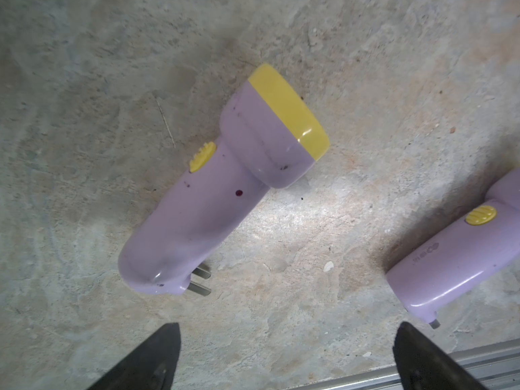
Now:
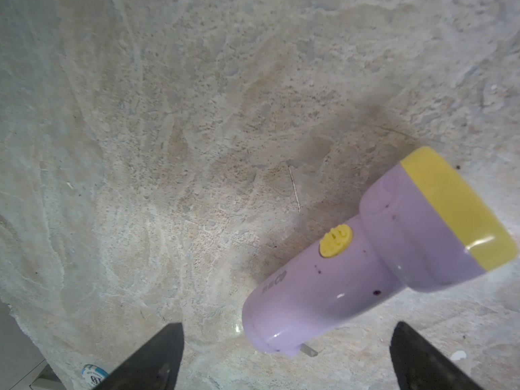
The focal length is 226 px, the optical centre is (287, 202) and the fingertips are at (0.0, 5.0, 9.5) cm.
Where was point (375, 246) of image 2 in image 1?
[232, 148]
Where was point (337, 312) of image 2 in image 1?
[212, 224]
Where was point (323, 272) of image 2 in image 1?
[192, 185]
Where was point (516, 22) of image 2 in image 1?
out of view
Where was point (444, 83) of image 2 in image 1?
[280, 22]
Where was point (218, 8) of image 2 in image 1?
out of view
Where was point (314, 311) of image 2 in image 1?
[190, 229]
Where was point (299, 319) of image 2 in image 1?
[176, 241]
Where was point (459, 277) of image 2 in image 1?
[295, 164]
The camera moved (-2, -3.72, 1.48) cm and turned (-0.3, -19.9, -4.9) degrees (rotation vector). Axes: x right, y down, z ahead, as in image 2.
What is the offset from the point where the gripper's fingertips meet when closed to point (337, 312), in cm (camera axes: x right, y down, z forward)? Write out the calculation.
Same point in image 1: (212, 224)
Lens distortion: small
Without the rotation = (212, 224) rotated by (0.3, 19.9, 4.9) degrees = (292, 219)
Disparity in y = 219 - 312 = -93 px
Pixels from centre = 219 - 202 = 17 px
Depth = (focal length × move down - pixels from centre × move ahead) / disparity = (226 × (-3.72) - 17 × 1.48) / (-93) = (-840.72 - 25.16) / (-93) = -865.88 / (-93) = 9.3 cm
Right of the camera ≈ 2.1 cm
Down from the camera ≈ 4.2 cm
Offset = (right, down, depth) - fingertips = (2.1, 4.2, 9.3) - (0.0, 5.0, 9.5) = (2.1, -0.8, -0.2) cm
Between the fingers? maybe
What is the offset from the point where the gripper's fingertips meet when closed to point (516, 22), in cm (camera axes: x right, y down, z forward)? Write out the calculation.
Same point in image 1: out of view, so can't triangulate
Depth by eye ≈ 7.8 cm
Right of the camera ≈ 7.8 cm
Down from the camera ≈ -5.8 cm
Offset = (right, down, depth) - fingertips = (7.8, -5.8, 7.8) - (0.0, 5.0, 9.5) = (7.8, -10.8, -1.7) cm
Between the fingers? no
